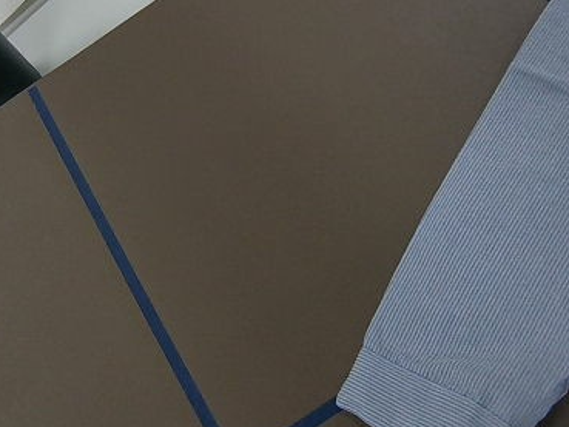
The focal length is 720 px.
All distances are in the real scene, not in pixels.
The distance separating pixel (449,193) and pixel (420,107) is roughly eight centimetres.
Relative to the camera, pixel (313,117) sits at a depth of fifty-nine centimetres.
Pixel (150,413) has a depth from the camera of fifty-three centimetres.
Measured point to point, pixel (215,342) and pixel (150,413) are seven centimetres apart.
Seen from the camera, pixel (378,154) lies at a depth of fifty-seven centimetres.
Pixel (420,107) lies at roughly fifty-seven centimetres from the camera.
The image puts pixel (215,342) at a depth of fifty-four centimetres.
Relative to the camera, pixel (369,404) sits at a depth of fifty centimetres.
